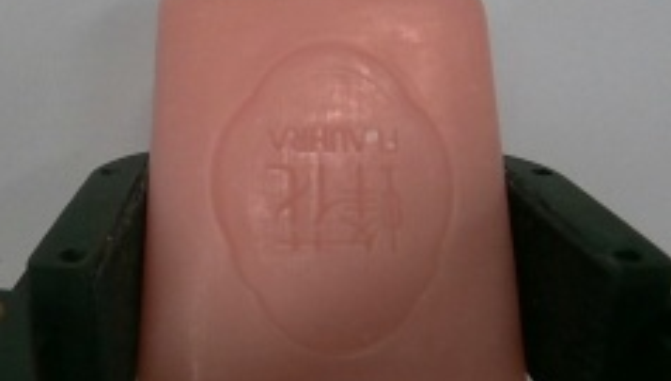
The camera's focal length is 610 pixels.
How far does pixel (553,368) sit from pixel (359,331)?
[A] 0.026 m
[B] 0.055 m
A
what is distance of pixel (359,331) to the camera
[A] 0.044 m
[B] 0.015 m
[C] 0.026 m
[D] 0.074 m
D
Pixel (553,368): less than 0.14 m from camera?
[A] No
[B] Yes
B
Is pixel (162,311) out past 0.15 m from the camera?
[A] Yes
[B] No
B
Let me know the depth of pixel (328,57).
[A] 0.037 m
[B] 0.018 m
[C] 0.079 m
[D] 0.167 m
C
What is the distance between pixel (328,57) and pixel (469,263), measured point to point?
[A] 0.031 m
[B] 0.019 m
A
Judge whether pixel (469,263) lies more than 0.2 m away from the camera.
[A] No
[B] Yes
A
